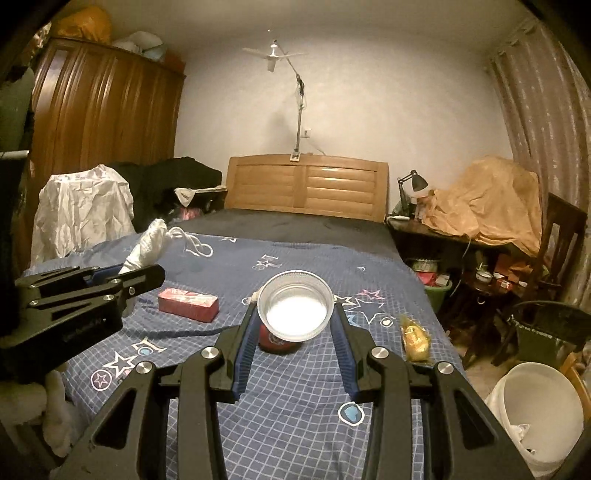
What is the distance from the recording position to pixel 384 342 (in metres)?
0.364

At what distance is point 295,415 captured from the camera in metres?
0.226

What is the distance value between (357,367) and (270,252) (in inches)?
33.80

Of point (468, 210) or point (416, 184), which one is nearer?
point (468, 210)

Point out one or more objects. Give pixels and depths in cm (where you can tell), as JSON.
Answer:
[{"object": "dark bin", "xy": [547, 332]}, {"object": "round white lid", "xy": [294, 310], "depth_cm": 11.6}, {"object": "white bucket", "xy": [536, 410]}, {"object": "red apple", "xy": [275, 342]}]

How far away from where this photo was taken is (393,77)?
1.472 metres

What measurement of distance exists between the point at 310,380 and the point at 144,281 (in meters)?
0.260

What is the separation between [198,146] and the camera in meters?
2.121

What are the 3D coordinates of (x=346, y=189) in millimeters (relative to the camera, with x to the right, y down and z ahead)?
(426, -521, 1816)

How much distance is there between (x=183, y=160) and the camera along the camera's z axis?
1.975 m

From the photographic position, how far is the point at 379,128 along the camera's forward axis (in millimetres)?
1660

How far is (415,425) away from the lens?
0.623 feet

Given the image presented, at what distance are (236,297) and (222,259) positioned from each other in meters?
0.296

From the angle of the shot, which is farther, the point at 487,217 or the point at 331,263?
the point at 487,217

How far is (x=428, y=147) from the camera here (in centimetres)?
157.3

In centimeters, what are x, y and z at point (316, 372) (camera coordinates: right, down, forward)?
(3.1, 17.9, 30.3)

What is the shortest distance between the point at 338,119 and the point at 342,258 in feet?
4.890

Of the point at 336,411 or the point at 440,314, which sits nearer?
the point at 336,411
